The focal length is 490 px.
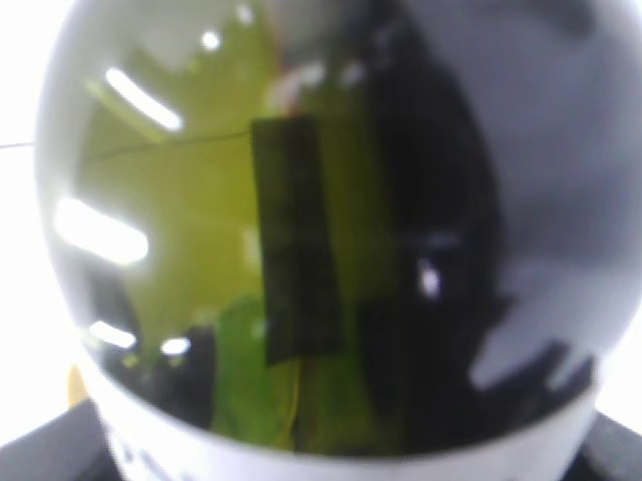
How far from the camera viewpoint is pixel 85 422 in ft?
0.254

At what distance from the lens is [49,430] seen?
72 millimetres

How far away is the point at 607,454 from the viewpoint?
6.6 centimetres

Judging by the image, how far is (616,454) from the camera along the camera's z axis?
0.217 feet

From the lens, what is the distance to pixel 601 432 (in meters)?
0.075

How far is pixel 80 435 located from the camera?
0.072 meters
